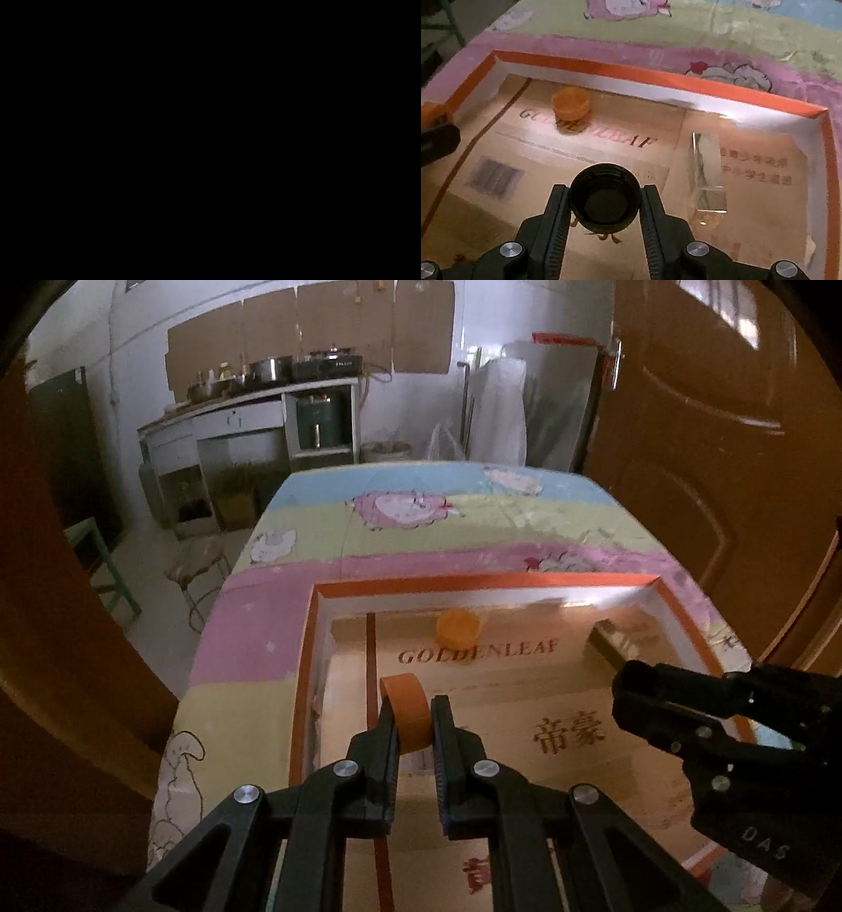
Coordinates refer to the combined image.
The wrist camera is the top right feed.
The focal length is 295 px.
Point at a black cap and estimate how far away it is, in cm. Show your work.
Pixel: (605, 204)
Opposite edges: (605, 163), (605, 235)
Size in the image = 235 - 163 = 72 px
True size: about 3.2 cm
Depth = focal length * true size / size in the image = 295 * 3.2 / 72 = 13.1 cm
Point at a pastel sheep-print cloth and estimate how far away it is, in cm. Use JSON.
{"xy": [708, 6], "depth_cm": 35.0}
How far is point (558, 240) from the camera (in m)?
0.09
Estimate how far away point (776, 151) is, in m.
0.19
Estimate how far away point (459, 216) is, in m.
0.18
